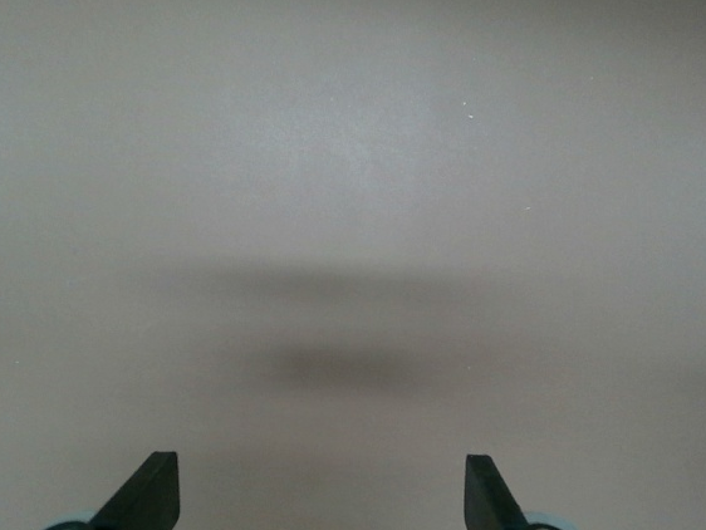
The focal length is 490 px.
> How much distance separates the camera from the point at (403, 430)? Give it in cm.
47.4 centimeters.
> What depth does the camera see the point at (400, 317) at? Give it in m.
0.460 meters.
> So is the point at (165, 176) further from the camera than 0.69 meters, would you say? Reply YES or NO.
NO.
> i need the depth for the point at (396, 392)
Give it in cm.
46.9 centimeters.
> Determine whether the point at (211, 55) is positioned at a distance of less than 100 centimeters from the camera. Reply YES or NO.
YES.
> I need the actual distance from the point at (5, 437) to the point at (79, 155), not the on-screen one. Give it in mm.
288 millimeters.
